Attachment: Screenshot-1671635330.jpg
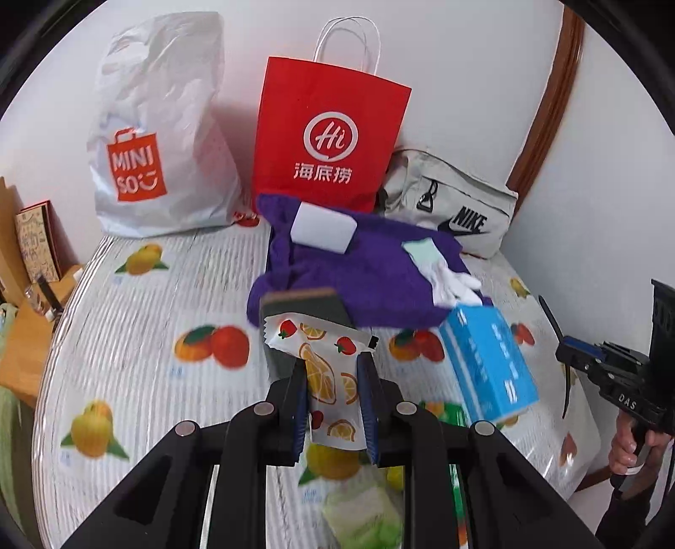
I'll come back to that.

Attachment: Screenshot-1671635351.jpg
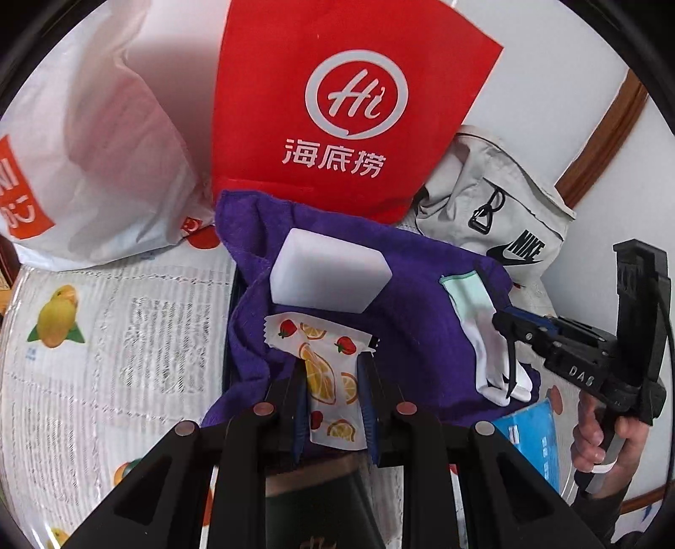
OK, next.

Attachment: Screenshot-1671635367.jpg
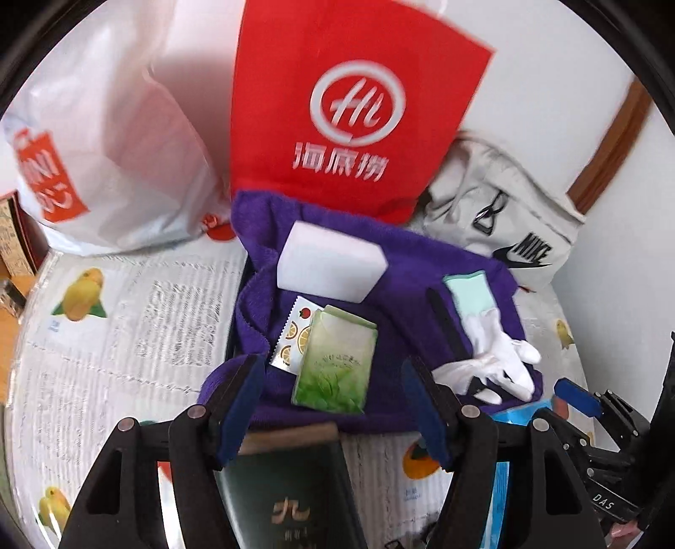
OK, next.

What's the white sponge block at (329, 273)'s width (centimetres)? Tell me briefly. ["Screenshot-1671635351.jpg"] Around 6 centimetres across.
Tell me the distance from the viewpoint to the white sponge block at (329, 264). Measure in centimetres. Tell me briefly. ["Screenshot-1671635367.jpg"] The white sponge block at (329, 264) sits about 20 centimetres away.
